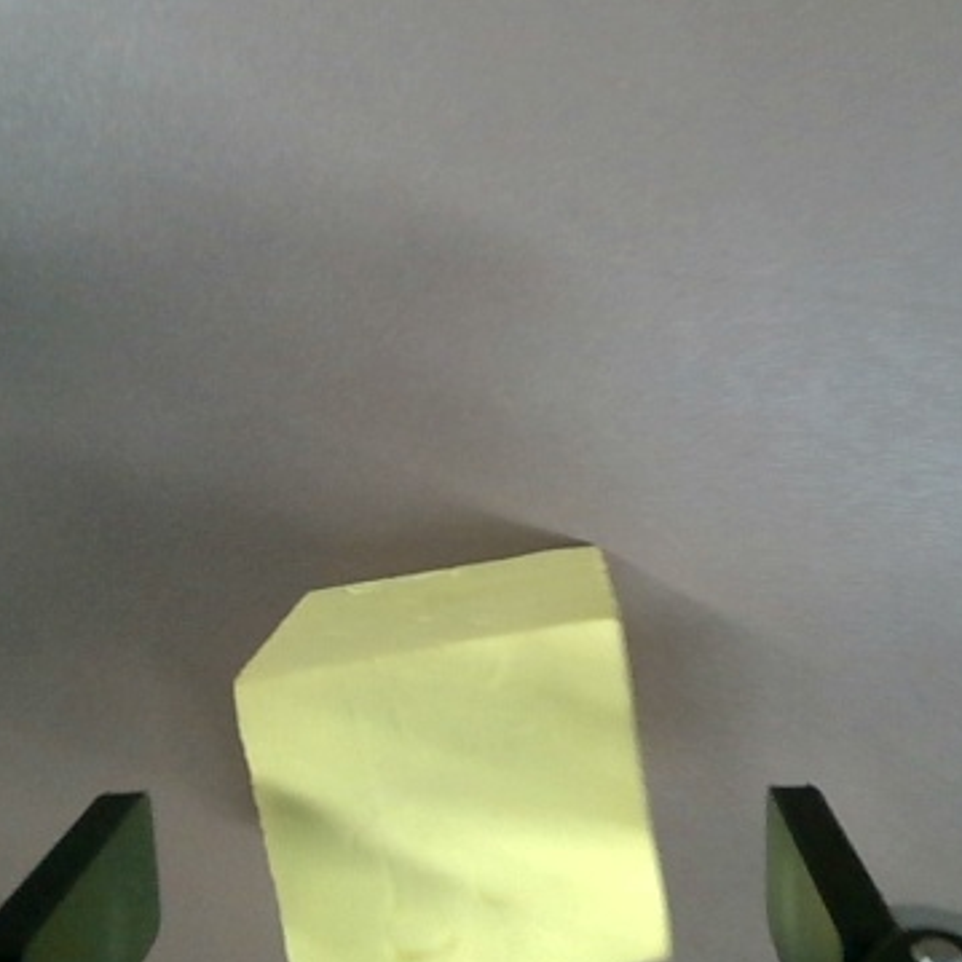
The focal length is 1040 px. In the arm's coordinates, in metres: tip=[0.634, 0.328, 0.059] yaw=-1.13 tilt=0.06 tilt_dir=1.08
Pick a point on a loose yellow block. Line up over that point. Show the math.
Loose yellow block: at (459, 773)
Going straight down, the gripper lands at: (463, 800)
Error right in the image ≈ -0.001 m
Error up in the image ≈ 0.005 m
Image right, in the arm's axes = (cos(yaw), sin(yaw)) = (cos(-1.13), sin(-1.13)) = (0.427, -0.904)
Image up, in the arm's axes = (-sin(yaw), cos(yaw)) = (0.904, 0.427)
Move = error right × image right + error up × image up = -0.001 × (0.427, -0.904) + 0.005 × (0.904, 0.427) = (0.004, 0.003) m
New position = tip + move = (0.634, 0.328) + (0.004, 0.003) = (0.638, 0.331) m
Distance to move = √(0.004² + 0.003²) = 0.005 m
Lined up already (within 0.02 m)? 0.005 < 0.02, so yes
